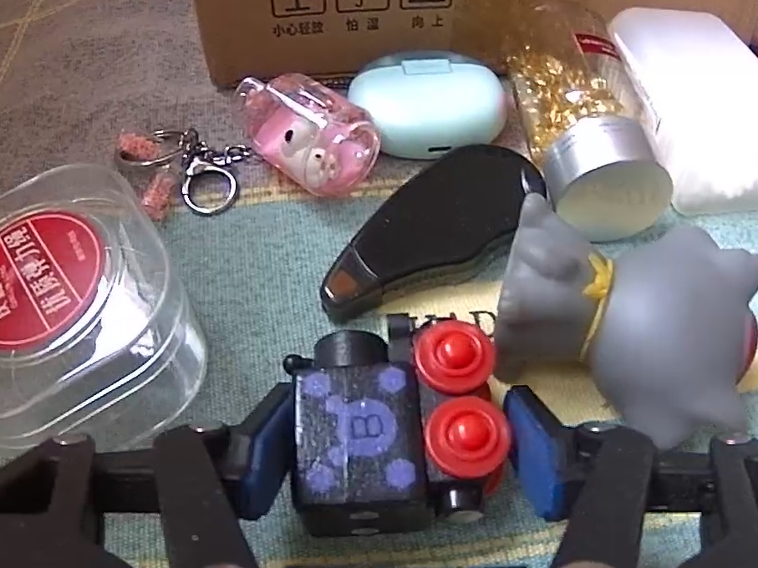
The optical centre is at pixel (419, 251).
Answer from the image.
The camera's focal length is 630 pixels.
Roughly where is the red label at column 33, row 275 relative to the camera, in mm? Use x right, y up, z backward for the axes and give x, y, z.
(-94, -6, -139)
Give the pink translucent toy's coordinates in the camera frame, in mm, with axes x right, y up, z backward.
(-33, 39, -197)
